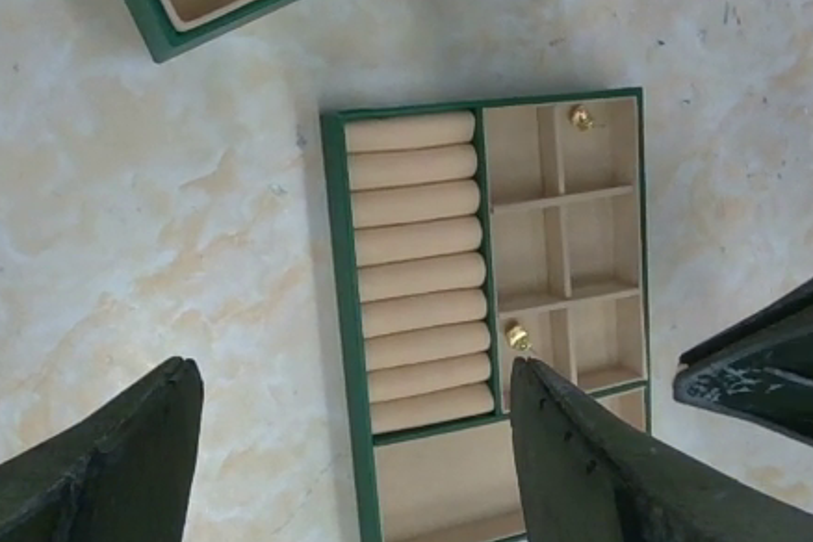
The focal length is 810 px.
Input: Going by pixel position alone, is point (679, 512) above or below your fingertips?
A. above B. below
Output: B.
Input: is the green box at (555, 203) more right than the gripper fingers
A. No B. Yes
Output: B.
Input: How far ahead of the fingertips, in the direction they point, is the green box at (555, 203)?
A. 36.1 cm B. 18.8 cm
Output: B.
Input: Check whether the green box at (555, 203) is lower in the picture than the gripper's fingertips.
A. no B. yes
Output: A.
